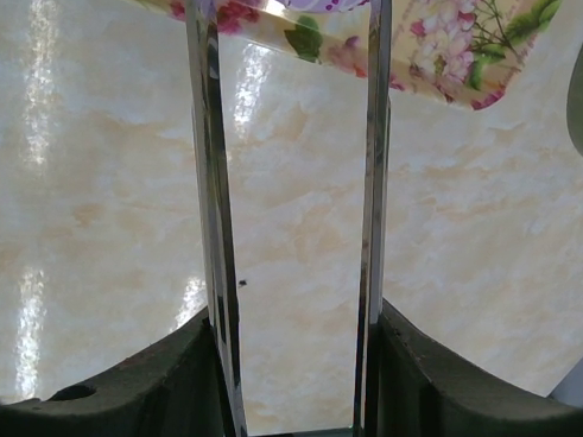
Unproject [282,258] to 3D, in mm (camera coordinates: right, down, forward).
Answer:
(-6, 25, 290)

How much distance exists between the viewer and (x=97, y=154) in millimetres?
222

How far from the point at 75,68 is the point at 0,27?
0.028m

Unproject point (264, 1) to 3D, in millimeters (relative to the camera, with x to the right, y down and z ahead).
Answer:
(-11, -92, 201)

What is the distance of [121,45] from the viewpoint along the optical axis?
19.9cm

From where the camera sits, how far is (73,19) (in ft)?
0.619

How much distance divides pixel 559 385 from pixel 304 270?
473 mm

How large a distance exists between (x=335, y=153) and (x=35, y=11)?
149 mm

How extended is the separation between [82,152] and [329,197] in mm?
132

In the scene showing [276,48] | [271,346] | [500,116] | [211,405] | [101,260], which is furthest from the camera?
[271,346]

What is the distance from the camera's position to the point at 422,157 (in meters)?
0.277

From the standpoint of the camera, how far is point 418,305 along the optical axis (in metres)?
0.358

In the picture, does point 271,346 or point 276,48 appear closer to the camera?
point 276,48

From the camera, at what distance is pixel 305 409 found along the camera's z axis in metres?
0.394

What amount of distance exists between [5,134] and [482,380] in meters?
0.211

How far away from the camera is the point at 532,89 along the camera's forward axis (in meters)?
0.272

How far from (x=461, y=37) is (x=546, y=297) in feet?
0.914

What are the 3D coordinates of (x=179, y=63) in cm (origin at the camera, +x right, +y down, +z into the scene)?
(-4.9, -6.8, 20.9)

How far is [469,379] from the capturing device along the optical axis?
79 mm

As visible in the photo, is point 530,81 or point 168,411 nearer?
point 168,411

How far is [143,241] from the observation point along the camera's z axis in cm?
25.4

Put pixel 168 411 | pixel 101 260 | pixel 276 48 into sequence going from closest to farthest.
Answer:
pixel 168 411 → pixel 276 48 → pixel 101 260

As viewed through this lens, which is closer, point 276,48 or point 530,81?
point 276,48
